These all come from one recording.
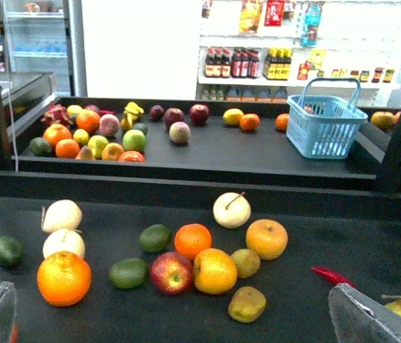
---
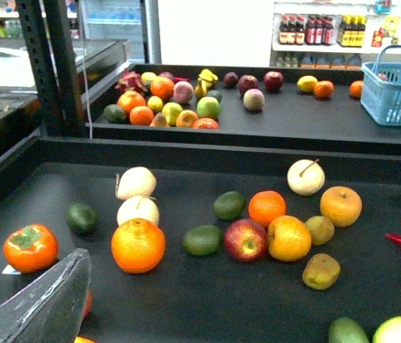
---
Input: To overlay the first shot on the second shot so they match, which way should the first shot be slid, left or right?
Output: Right.
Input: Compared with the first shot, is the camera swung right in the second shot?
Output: No.
